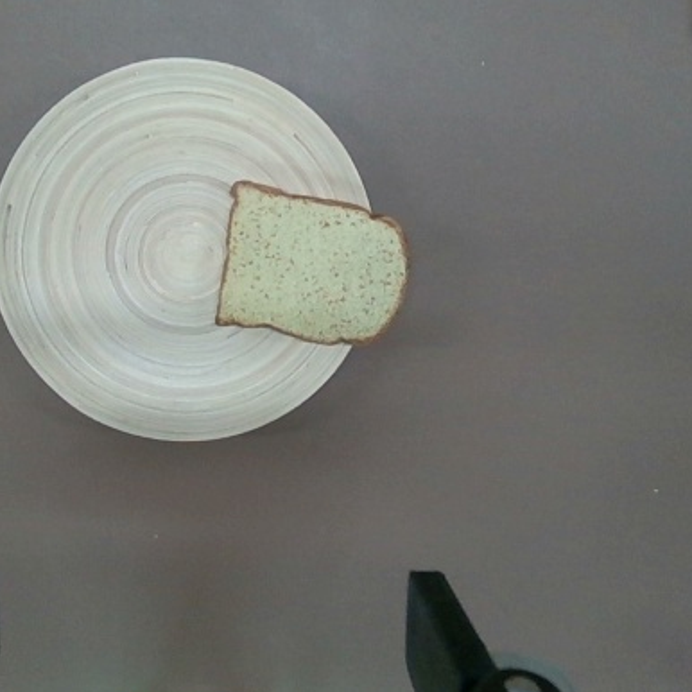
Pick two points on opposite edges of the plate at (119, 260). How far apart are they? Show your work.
Physical span ≈ 30.0 cm
Edge pixels: (149, 438), (200, 60)
Span in pixels = √((200 - 149)² + (438 - 60)²) = 381 px
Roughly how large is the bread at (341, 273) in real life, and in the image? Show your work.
Physical span ≈ 14.1 cm
Edge pixels: (227, 252), (406, 286)
Span in pixels = √((406 - 227)² + (286 - 252)²) = 182 px
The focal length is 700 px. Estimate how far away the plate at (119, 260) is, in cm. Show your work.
Distance = focal length × physical span / span in pixels = 700 × 30.0 / 381 = 55.1 cm
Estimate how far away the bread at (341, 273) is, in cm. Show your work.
Distance = focal length × physical span / span in pixels = 700 × 14.1 / 182 = 54.2 cm
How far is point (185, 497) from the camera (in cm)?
63.0
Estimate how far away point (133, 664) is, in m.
0.668
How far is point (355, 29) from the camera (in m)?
0.540
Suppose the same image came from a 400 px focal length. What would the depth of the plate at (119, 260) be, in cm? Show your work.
Distance = focal length × physical span / span in pixels = 400 × 30.0 / 381 = 31.5 cm
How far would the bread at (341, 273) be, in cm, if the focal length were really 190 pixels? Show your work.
Distance = focal length × physical span / span in pixels = 190 × 14.1 / 182 = 14.7 cm
